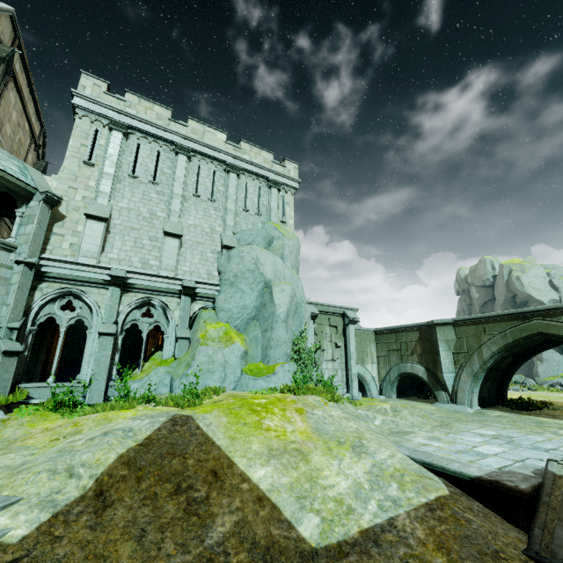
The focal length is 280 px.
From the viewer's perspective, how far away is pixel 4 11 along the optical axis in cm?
1480

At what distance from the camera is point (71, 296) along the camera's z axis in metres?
12.5

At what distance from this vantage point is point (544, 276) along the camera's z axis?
130ft

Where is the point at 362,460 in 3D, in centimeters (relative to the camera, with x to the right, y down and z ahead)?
(202, 443, 697)

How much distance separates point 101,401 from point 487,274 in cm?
5627

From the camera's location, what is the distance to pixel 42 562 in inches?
146

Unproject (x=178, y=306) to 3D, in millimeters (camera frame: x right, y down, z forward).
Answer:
(-5318, 1290, 14484)

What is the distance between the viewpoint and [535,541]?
4.89m

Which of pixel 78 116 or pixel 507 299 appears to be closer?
pixel 78 116

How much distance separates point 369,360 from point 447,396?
5.42m

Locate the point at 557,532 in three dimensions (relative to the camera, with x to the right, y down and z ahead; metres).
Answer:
(4.75, 4.32, 4.84)

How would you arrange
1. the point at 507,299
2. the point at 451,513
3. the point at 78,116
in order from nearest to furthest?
the point at 451,513, the point at 78,116, the point at 507,299

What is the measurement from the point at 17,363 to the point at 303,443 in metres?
11.5

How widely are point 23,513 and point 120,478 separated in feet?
4.61

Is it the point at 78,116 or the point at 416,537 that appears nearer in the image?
the point at 416,537

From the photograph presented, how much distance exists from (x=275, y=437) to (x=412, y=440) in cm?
459

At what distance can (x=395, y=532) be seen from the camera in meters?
4.99

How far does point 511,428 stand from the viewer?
35.6ft

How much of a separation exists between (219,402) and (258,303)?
6014 mm

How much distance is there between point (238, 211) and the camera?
59.6 feet

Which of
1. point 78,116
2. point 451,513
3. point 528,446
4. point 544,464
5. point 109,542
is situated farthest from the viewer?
point 78,116

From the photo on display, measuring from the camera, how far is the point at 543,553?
472 centimetres

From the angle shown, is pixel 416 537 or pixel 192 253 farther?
pixel 192 253
